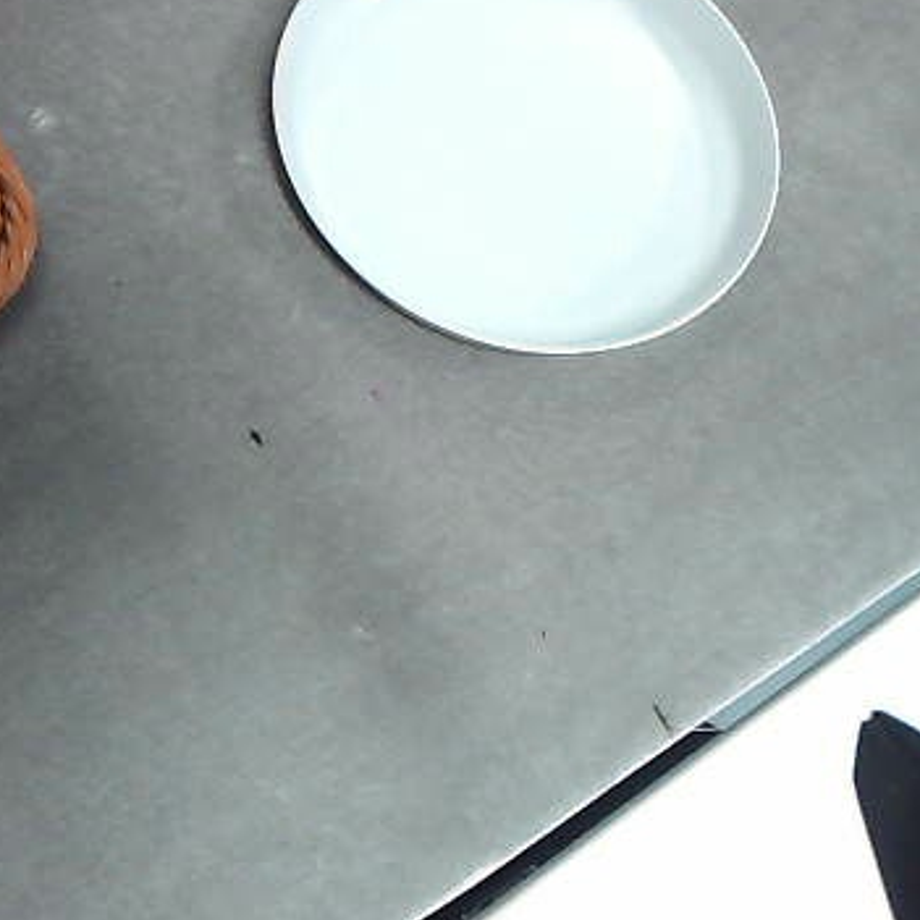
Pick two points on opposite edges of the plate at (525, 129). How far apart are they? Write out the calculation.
Physical span ≈ 18.6 cm
Opposite edges: (276, 129), (774, 129)
Apparent span = 774 − 276 = 498 px
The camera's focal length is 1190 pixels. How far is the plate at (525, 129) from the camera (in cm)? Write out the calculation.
Distance from the camera = focal length × physical span / apparent span = 1190 × 18.6 / 498 = 44.4 cm
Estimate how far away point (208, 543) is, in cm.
37.3
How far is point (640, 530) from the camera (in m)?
0.40
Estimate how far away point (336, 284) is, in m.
0.41
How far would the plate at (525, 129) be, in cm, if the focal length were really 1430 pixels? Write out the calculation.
Distance from the camera = focal length × physical span / apparent span = 1430 × 18.6 / 498 = 53.4 cm
